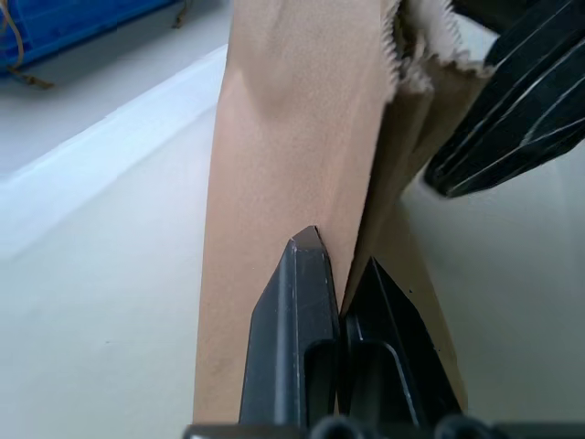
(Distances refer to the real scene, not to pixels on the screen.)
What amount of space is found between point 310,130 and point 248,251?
50mm

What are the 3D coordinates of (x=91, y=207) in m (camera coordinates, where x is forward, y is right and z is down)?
(0.202, -0.112, -0.008)

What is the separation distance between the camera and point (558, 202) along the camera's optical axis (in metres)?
0.258

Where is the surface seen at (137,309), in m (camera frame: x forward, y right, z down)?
(0.162, -0.070, 0.040)

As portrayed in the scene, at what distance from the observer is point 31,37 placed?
0.273 meters

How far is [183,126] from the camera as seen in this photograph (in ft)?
0.842

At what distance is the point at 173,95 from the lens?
28.3cm

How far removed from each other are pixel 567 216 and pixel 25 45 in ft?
1.365

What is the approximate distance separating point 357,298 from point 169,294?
123mm

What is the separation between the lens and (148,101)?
0.900 feet

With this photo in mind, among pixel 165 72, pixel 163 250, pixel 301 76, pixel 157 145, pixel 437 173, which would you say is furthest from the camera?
pixel 165 72

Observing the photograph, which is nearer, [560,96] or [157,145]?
[560,96]

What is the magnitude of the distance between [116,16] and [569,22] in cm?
37.5

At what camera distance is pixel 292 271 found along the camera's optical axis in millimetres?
71

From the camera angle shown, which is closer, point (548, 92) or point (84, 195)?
point (548, 92)

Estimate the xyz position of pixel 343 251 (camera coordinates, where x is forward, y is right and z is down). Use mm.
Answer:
(70, 10, 6)

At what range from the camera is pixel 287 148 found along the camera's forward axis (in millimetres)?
117

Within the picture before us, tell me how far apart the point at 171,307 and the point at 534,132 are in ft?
0.488

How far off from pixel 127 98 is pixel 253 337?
26.8cm

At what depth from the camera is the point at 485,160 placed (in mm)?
80

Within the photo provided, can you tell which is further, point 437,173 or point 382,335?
point 437,173

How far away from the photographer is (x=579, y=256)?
0.224 metres

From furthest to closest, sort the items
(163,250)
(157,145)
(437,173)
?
(157,145) > (163,250) > (437,173)
